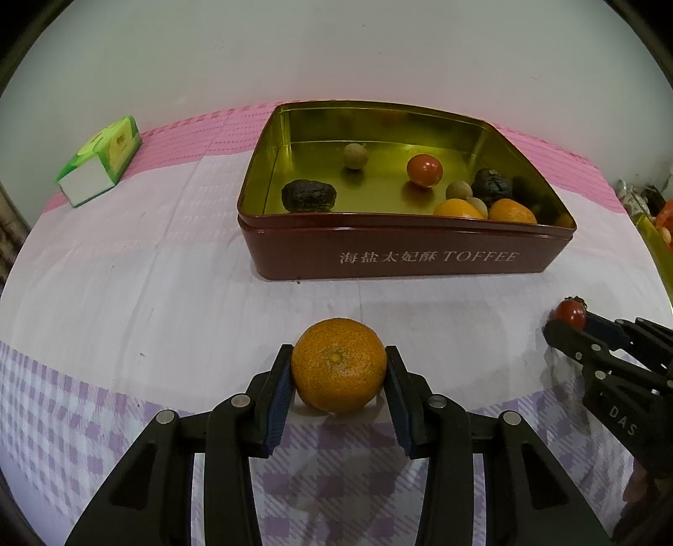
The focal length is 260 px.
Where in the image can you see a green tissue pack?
[103, 160]

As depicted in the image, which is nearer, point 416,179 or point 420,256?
point 420,256

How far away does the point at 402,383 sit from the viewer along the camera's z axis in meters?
0.085

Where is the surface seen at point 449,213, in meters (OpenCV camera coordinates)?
(0.071, -0.045, 0.147)

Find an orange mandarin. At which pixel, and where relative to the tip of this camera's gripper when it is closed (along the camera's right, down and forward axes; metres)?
(339, 370), offset (0.001, -0.004, -0.039)

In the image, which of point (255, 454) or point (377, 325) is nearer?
point (255, 454)

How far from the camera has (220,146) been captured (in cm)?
24.4

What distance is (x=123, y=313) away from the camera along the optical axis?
5.28 inches

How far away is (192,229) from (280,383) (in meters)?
0.149

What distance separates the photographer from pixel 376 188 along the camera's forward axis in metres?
0.203

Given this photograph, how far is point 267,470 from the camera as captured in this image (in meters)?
0.096

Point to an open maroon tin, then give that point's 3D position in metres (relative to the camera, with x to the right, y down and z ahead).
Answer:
(421, 261), at (0.049, -0.014, 0.143)

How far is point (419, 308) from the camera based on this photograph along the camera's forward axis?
0.144m

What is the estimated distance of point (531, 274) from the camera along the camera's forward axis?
0.527 ft

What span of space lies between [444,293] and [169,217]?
22.3 cm

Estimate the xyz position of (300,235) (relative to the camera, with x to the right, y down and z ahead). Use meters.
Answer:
(-0.017, -0.024, 0.122)

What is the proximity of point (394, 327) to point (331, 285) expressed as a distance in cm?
4.4

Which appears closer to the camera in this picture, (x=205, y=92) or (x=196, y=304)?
(x=196, y=304)

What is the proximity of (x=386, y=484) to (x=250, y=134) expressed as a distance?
0.347 metres

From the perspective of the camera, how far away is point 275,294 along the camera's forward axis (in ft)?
0.483
